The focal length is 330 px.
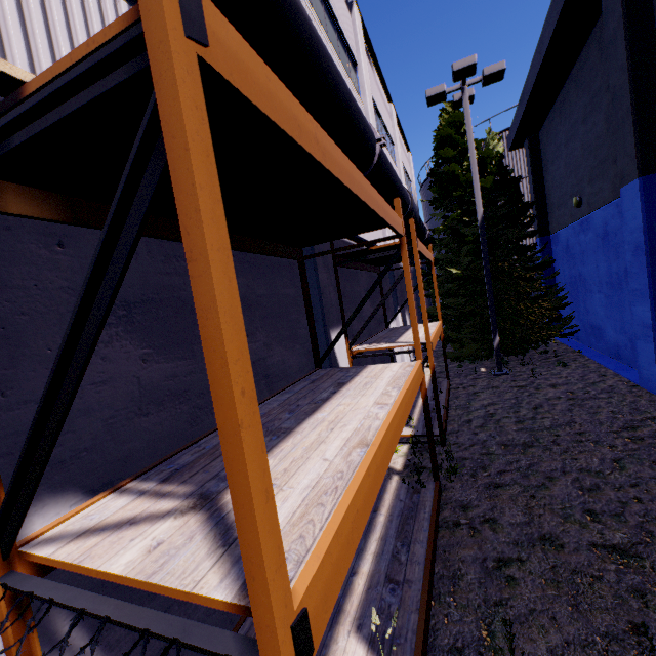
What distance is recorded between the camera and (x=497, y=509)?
480cm

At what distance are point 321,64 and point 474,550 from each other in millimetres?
5953

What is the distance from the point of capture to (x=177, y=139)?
99 cm

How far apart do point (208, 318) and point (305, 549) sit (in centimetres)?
119

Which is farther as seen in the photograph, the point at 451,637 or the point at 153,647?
the point at 451,637

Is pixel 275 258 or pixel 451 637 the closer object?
pixel 451 637

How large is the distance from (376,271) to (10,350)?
9914 millimetres

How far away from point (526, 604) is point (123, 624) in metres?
3.83

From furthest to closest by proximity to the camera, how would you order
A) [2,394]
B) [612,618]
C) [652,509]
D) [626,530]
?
[652,509]
[626,530]
[612,618]
[2,394]

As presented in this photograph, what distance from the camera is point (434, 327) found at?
31.2ft

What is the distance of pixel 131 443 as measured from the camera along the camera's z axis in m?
2.69

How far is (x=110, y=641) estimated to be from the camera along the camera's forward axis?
237cm

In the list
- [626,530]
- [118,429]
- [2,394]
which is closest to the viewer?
[2,394]

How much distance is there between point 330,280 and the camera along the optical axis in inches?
265

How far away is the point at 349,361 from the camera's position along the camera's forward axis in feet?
24.6

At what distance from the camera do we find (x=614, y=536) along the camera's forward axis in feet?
13.2

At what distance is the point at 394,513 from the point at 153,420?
11.9ft

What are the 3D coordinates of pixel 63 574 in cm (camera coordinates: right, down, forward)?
(-174, 162, 216)

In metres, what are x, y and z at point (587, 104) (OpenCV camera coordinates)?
(8.33, -7.18, 10.52)

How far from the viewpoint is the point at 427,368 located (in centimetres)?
1419

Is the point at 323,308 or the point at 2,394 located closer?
the point at 2,394

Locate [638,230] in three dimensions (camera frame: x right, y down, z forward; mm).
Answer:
(7245, -2287, 7664)

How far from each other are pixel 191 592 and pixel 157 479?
4.36ft
